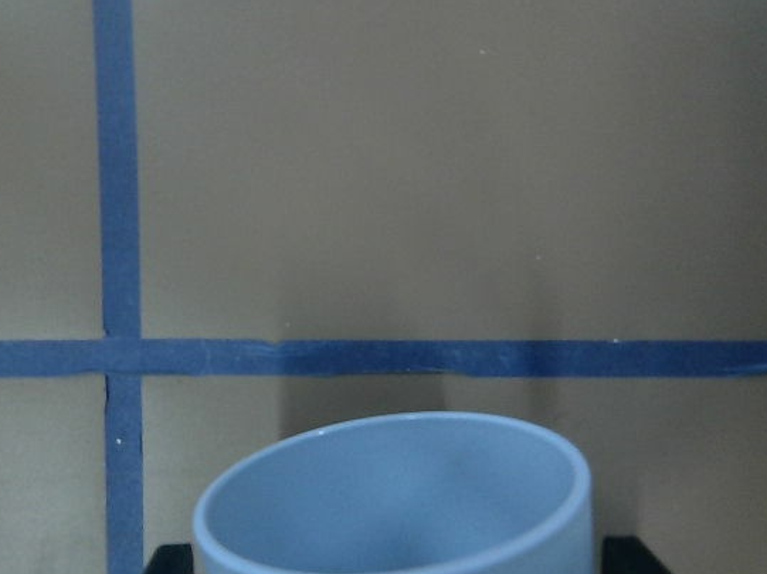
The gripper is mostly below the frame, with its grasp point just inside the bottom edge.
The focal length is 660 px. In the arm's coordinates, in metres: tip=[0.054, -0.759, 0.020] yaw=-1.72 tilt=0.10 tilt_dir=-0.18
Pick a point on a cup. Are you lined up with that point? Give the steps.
Cup: at (394, 535)
Going straight down, the gripper lands at: (393, 555)
Error right in the image ≈ 0.001 m
Error up in the image ≈ 0.002 m
Image right, in the arm's axes = (cos(yaw), sin(yaw)) = (cos(-1.72), sin(-1.72)) = (-0.149, -0.989)
Image up, in the arm's axes = (-sin(yaw), cos(yaw)) = (0.989, -0.149)
Move = error right × image right + error up × image up = 0.001 × (-0.149, -0.989) + 0.002 × (0.989, -0.149) = (0.002, -0.001) m
New position = tip + move = (0.054, -0.759) + (0.002, -0.001) = (0.056, -0.760) m
Distance to move = √(0.002² + (-0.001)²) = 0.002 m
Lined up (within 0.02 m)? 0.002 < 0.02, so yes
